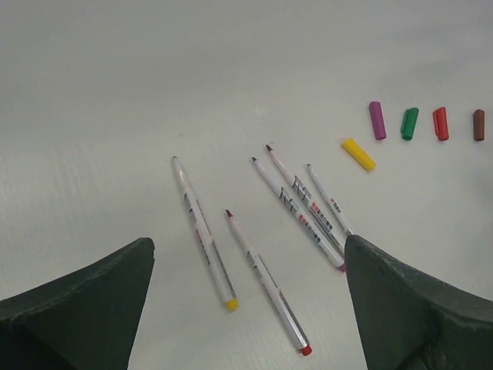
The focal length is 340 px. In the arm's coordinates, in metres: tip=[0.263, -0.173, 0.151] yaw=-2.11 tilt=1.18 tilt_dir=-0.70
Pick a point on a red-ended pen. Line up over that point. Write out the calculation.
Red-ended pen: pixel (265, 280)
Where the gripper would land: (191, 267)
Error right in the picture ~ 0.059 m
Error up in the picture ~ -0.009 m
Picture right, in the arm's axes = (cos(yaw), sin(yaw)) = (cos(-2.11), sin(-2.11)) = (-0.513, -0.858)
Picture up, in the arm's axes = (-sin(yaw), cos(yaw)) = (0.858, -0.513)
Move = error right * picture right + error up * picture up = 0.059 * (-0.513, -0.858) + (-0.009) * (0.858, -0.513) = (-0.038, -0.046) m
Goal = tip + move = (0.263, -0.173) + (-0.038, -0.046) = (0.225, -0.219) m
Length of the move = sqrt((-0.038)**2 + (-0.046)**2) = 0.060 m
Lined up before moving (within 0.02 m)? 0.060 >= 0.02, so no
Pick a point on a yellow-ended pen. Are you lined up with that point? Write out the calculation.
Yellow-ended pen: pixel (203, 232)
Where the gripper would land: (191, 267)
Error right in the picture ~ 0.006 m
Error up in the picture ~ 0.027 m
Picture right, in the arm's axes = (cos(yaw), sin(yaw)) = (cos(-2.11), sin(-2.11)) = (-0.513, -0.858)
Picture up, in the arm's axes = (-sin(yaw), cos(yaw)) = (0.858, -0.513)
Move = error right * picture right + error up * picture up = 0.006 * (-0.513, -0.858) + 0.027 * (0.858, -0.513) = (0.020, -0.019) m
Goal = tip + move = (0.263, -0.173) + (0.020, -0.019) = (0.283, -0.192) m
Length of the move = sqrt(0.020**2 + (-0.019)**2) = 0.028 m
Lined up (within 0.02 m)? 0.028 >= 0.02, so no
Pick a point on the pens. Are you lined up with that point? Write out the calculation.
Pens: pixel (247, 245)
Where the gripper would land: (191, 267)
Error right in the picture ~ 0.043 m
Error up in the picture ~ 0.019 m
Picture right, in the arm's axes = (cos(yaw), sin(yaw)) = (cos(-2.11), sin(-2.11)) = (-0.513, -0.858)
Picture up, in the arm's axes = (-sin(yaw), cos(yaw)) = (0.858, -0.513)
Move = error right * picture right + error up * picture up = 0.043 * (-0.513, -0.858) + 0.019 * (0.858, -0.513) = (-0.006, -0.047) m
Goal = tip + move = (0.263, -0.173) + (-0.006, -0.047) = (0.257, -0.220) m
Length of the move = sqrt((-0.006)**2 + (-0.047)**2) = 0.047 m
Lined up (within 0.02 m)? 0.047 >= 0.02, so no
